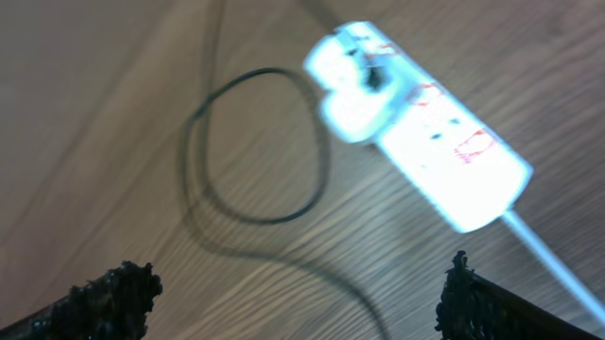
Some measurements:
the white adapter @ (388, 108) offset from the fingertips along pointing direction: 6 inches
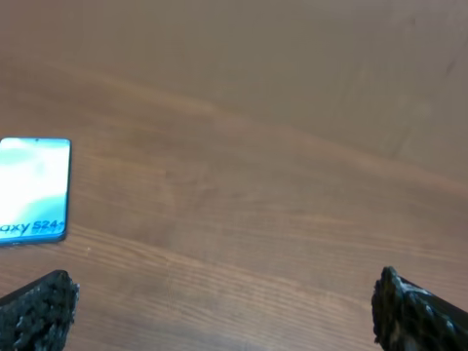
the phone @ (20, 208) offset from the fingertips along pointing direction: 7 inches
